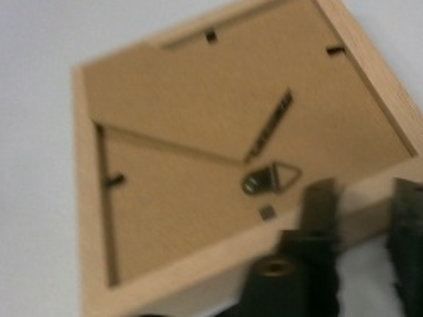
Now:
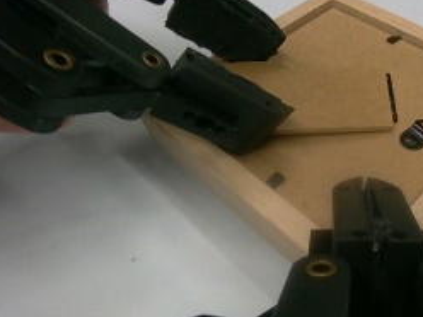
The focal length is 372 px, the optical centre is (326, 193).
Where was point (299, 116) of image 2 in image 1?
moved
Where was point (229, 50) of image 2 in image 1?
moved
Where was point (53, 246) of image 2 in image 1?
out of view
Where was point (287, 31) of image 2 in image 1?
moved
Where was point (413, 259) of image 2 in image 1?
on the gripper
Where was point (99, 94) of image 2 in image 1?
moved
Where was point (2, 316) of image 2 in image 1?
out of view
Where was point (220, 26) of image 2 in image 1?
moved
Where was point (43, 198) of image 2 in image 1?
out of view
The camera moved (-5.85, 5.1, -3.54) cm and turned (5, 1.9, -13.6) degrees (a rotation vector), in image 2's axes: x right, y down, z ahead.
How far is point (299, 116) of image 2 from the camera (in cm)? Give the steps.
In image 1: it moved, so can't triangulate
Depth: about 14.2 cm
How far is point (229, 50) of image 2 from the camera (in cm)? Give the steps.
In image 1: it moved, so can't triangulate
Depth: about 15.8 cm
